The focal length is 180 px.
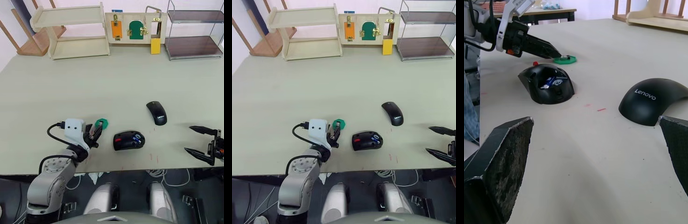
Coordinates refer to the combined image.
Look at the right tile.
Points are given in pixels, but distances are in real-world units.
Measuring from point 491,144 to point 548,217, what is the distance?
7.9cm

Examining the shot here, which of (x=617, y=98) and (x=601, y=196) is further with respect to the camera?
(x=617, y=98)

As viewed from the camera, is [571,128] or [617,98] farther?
[617,98]

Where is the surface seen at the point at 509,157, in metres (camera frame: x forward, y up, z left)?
(0.071, -0.018, 0.026)

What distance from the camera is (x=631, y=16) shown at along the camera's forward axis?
74.5 cm

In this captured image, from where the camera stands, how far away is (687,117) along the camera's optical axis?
21.4 cm

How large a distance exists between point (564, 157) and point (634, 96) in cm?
11.0

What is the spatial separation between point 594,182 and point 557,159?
0.125ft

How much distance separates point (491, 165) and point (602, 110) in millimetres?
180

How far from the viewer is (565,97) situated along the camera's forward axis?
0.247 metres

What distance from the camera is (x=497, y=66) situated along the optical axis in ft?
1.164

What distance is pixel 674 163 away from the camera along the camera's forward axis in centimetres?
8.7

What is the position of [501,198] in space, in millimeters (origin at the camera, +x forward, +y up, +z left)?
(64, -30, 26)

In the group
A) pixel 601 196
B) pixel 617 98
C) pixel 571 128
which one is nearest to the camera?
pixel 601 196

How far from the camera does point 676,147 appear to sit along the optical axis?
0.280 ft

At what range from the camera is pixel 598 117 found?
8.53 inches

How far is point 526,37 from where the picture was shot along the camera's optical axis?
326 mm

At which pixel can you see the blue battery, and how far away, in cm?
(552, 82), 24.6 cm
